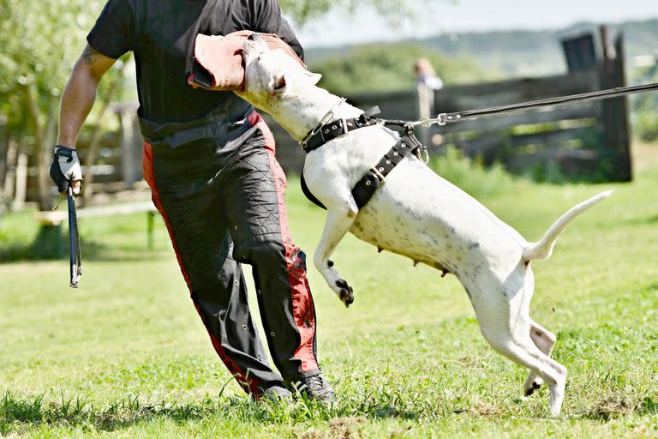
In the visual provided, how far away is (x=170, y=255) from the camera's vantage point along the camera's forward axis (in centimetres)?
2758

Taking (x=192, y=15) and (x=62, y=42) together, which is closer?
(x=192, y=15)

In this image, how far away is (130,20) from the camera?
351 inches

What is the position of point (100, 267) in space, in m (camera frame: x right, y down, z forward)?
(-3.21, 0.68, 25.41)

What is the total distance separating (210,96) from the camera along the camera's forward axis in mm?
8922

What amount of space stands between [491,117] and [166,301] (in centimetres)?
1729

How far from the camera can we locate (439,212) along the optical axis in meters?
7.57

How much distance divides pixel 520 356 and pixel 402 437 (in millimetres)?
621

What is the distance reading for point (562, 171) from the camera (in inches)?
1356

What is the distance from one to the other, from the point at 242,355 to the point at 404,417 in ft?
4.64

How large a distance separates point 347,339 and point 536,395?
16.4ft

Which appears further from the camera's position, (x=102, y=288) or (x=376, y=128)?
(x=102, y=288)

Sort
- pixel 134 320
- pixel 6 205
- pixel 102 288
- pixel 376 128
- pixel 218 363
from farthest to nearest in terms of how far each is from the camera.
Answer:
pixel 6 205 → pixel 102 288 → pixel 134 320 → pixel 218 363 → pixel 376 128

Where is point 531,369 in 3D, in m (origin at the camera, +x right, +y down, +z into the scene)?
(0.86, 0.64, 7.71)

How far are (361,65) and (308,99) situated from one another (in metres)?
53.9

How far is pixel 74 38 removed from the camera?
84.7 ft

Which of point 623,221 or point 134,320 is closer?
point 134,320

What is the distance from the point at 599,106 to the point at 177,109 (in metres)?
26.1

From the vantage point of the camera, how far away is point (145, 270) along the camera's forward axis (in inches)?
966

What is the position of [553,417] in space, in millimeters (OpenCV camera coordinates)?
(980, 864, 7871)

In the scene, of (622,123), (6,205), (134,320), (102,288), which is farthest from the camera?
(6,205)

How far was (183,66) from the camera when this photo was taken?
28.9 feet

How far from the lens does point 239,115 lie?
358 inches
